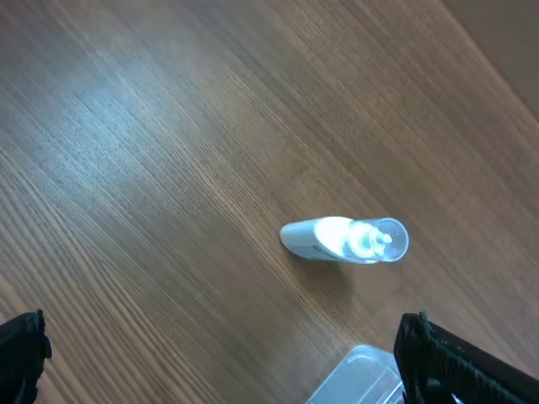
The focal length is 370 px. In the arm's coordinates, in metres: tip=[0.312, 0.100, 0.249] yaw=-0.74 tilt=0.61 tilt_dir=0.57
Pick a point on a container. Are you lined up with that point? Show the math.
Container: pixel (364, 376)
Spot straight below the gripper: (173, 272)
Gap right in the picture ≈ 0.198 m
Gap up in the picture ≈ -0.106 m
Picture right, in the arm's axes = (cos(yaw), sin(yaw)) = (cos(-0.74), sin(-0.74)) = (0.738, -0.674)
Picture up, in the arm's axes = (-sin(yaw), cos(yaw)) = (0.674, 0.738)
Move = gap right · picture right + gap up · picture up = 0.198 · (0.738, -0.674) + (-0.106) · (0.674, 0.738) = (0.075, -0.212) m
New position = tip + move = (0.312, 0.100) + (0.075, -0.212) = (0.387, -0.112) m
Length of the move = √(0.075² + (-0.212)²) = 0.225 m
Lined up (within 0.02 m)? 0.225 ≥ 0.02, so no
